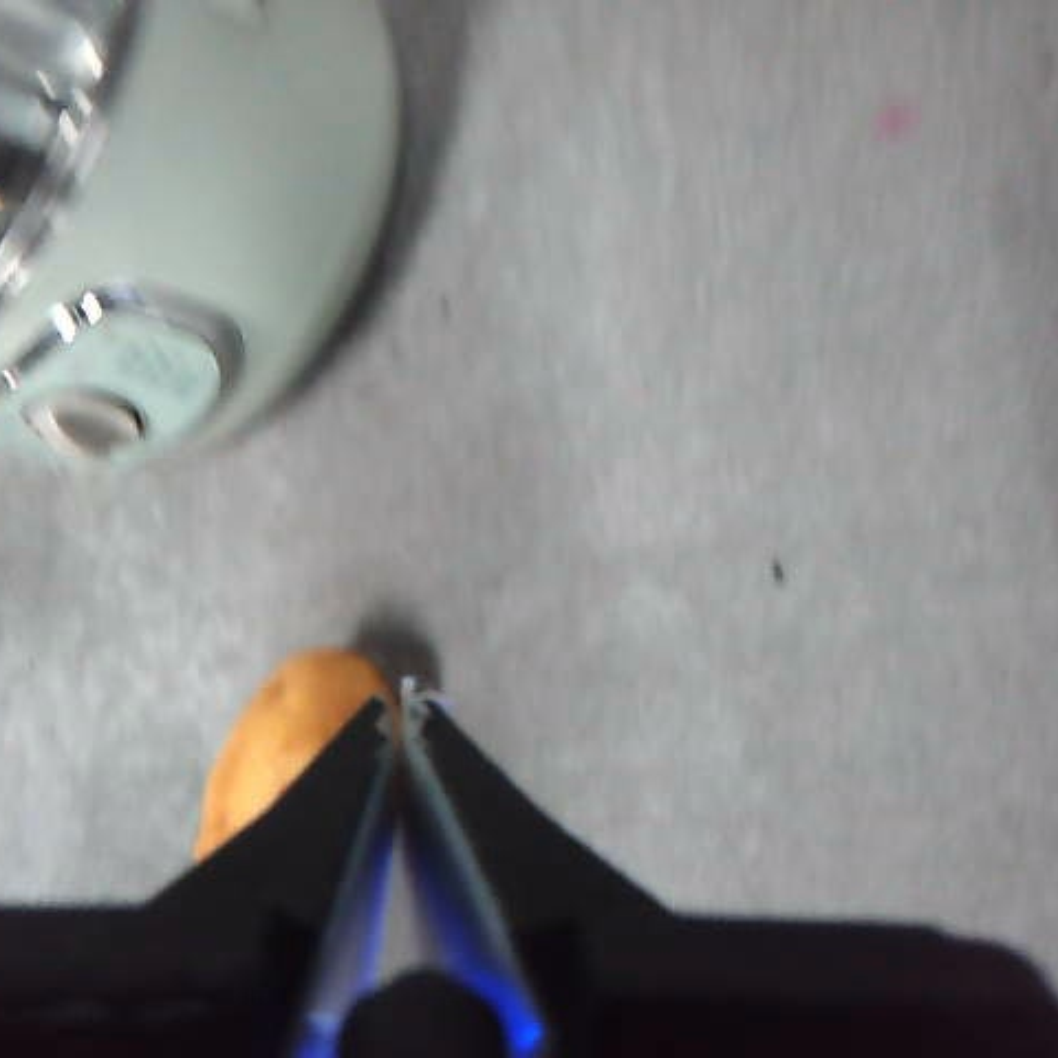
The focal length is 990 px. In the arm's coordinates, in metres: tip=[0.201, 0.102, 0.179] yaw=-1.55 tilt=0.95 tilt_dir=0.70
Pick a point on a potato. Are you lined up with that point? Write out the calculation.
Potato: pixel (278, 739)
Where the gripper would land if it went straight down: (844, 783)
Error right in the picture ≈ -0.158 m
Error up in the picture ≈ 0.016 m
Picture right, in the arm's axes = (cos(yaw), sin(yaw)) = (cos(-1.55), sin(-1.55)) = (0.021, -1.000)
Picture up, in the arm's axes = (-sin(yaw), cos(yaw)) = (1.000, 0.021)
Move = error right · picture right + error up · picture up = -0.158 · (0.021, -1.000) + 0.016 · (1.000, 0.021) = (0.013, 0.158) m
Target = tip + move = (0.201, 0.102) + (0.013, 0.158) = (0.214, 0.260) m
Distance to move = √(0.013² + 0.158²) = 0.159 m
Lined up (within 0.02 m)? 0.159 ≥ 0.02, so no
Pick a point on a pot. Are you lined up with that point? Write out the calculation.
Pot: pixel (131, 221)
Where the gripper would land if it went straight down: (844, 783)
Error right in the picture ≈ -0.156 m
Error up in the picture ≈ 0.171 m
Picture right, in the arm's axes = (cos(yaw), sin(yaw)) = (cos(-1.55), sin(-1.55)) = (0.021, -1.000)
Picture up, in the arm's axes = (-sin(yaw), cos(yaw)) = (1.000, 0.021)
Move = error right · picture right + error up · picture up = -0.156 · (0.021, -1.000) + 0.171 · (1.000, 0.021) = (0.168, 0.160) m
Target = tip + move = (0.201, 0.102) + (0.168, 0.160) = (0.369, 0.262) m
Distance to move = √(0.168² + 0.160²) = 0.232 m
Lined up (within 0.02 m)? 0.232 ≥ 0.02, so no
